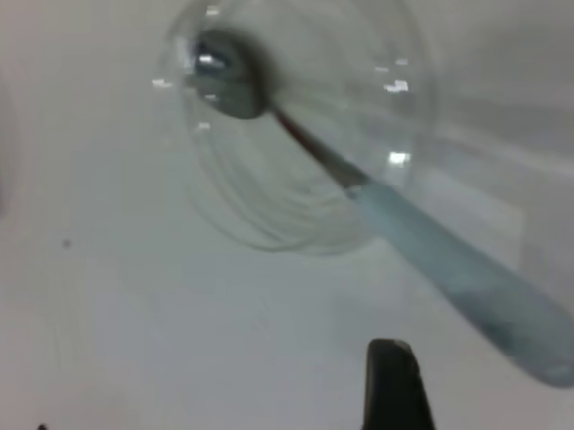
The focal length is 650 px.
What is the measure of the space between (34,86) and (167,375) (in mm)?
144

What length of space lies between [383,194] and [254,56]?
0.057 m

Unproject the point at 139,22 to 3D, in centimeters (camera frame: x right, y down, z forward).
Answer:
(-5.2, -6.8, 22.8)

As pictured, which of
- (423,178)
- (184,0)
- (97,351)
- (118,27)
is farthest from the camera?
(97,351)

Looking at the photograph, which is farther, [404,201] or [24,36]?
[24,36]

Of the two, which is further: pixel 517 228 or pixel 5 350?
pixel 5 350

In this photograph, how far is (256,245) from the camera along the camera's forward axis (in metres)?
0.226

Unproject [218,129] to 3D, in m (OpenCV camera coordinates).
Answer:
(-0.023, -0.029, 0.219)

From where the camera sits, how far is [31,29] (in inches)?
10.90

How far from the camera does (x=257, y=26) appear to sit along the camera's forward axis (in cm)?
19.2

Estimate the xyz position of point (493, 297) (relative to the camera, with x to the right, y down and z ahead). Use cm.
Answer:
(5.3, 2.1, 17.0)

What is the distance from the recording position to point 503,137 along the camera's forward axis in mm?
153

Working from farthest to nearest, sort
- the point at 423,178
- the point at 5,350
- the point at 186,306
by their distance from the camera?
1. the point at 5,350
2. the point at 186,306
3. the point at 423,178

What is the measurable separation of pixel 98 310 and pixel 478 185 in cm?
22.1

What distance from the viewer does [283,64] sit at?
0.190 m

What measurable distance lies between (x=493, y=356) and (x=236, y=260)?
0.097m

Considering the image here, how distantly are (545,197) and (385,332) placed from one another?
69mm

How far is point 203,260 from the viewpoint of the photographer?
0.819 feet

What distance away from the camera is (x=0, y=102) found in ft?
1.042

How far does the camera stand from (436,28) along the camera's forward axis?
0.156 meters

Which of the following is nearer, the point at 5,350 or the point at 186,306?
the point at 186,306

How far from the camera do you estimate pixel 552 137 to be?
0.146 m

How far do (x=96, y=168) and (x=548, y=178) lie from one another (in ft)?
0.628
